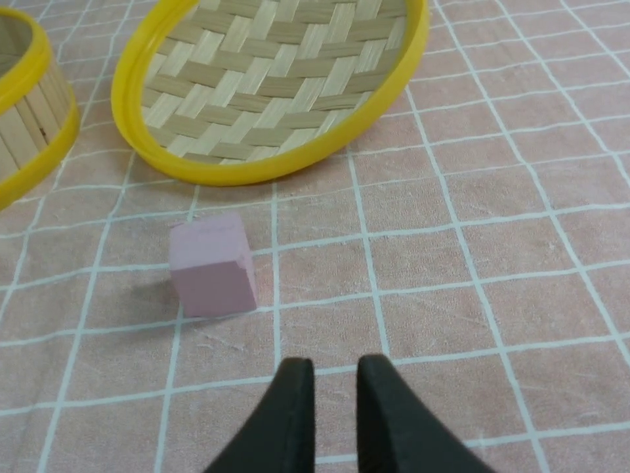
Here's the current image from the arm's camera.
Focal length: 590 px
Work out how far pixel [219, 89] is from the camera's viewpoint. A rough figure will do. Measured from the camera, pixel [219, 89] is 42 cm away.
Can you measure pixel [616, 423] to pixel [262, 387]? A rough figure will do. distance from pixel [616, 423] to pixel [262, 387] is roughly 14 cm
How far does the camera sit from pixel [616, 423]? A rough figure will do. Pixel [616, 423] has a depth from the camera of 22 cm.
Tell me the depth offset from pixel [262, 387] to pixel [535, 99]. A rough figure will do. Along the optical axis, pixel [535, 99] is offset behind pixel [262, 387] by 14 cm.
